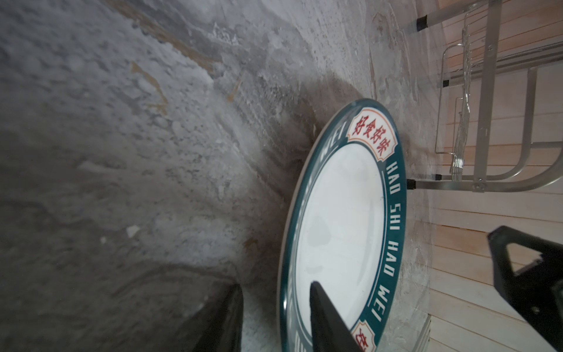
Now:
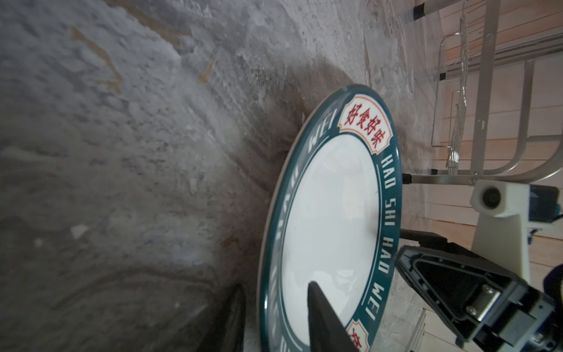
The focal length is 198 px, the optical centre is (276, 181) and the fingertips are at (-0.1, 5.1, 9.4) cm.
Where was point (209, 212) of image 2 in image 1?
[233, 216]
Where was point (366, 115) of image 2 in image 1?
[373, 126]
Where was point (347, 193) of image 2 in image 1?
[354, 199]
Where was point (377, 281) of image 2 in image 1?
[383, 283]
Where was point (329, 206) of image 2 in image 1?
[338, 210]
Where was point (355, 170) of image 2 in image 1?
[361, 175]
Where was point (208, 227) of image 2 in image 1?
[232, 229]
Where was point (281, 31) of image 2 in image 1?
[295, 52]
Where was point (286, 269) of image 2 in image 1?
[299, 268]
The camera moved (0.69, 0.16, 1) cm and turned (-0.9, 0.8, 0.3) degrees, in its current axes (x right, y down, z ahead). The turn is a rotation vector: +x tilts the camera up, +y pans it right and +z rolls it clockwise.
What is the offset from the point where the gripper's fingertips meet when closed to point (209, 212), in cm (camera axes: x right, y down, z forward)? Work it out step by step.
Same point in image 1: (233, 216)
Lens distortion: small
With the camera's turn undone = (233, 216) rotated by (0.9, -0.8, -0.3) degrees = (230, 213)
Shift in x = 230 − 209 = 21 px
Pixels from centre = 230 − 276 = -46 px
Depth = (focal length × move right − pixels from centre × move ahead) / shift = (198 × 0.69 − (-46) × 1) / 21 = (136.62 − (-46)) / 21 = 182.62 / 21 = 8.7 cm
Right of the camera = (x − centre x) × depth / focal length = (209 − 276) × 8.7 / 198 = -2.9 cm
Down from the camera = (y − centre y) × depth / focal length = (212 − 181) × 8.7 / 198 = 1.4 cm
Offset = (right, down, depth) − fingertips = (-2.9, 1.4, 8.7) − (-0.1, 5.1, 9.4) = (-2.8, -3.7, -0.7) cm
Between the fingers? no
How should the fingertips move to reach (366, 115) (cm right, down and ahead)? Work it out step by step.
Same point in image 1: (373, 126)
Lens distortion: small
With the camera's turn undone = (373, 126) rotated by (0.9, -0.8, -0.3) degrees = (370, 123)
Shift in y = 123 − 115 = 8 px, too small to triangulate
Depth ≈ 14.5 cm
Right of the camera ≈ 6.7 cm
Down from the camera ≈ -4.5 cm
Offset = (right, down, depth) − fingertips = (6.7, -4.5, 14.5) − (-0.1, 5.1, 9.4) = (6.8, -9.6, 5.1) cm
Between the fingers? no
